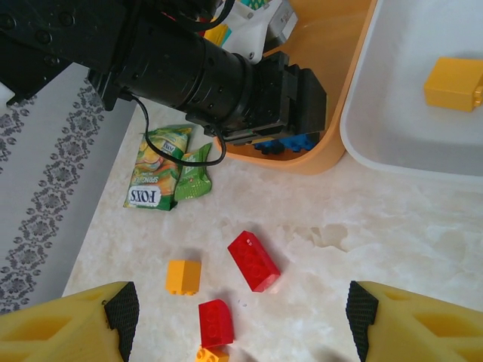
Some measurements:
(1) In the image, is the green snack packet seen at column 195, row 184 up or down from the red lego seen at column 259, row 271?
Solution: up
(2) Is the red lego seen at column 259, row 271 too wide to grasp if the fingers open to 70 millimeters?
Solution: no
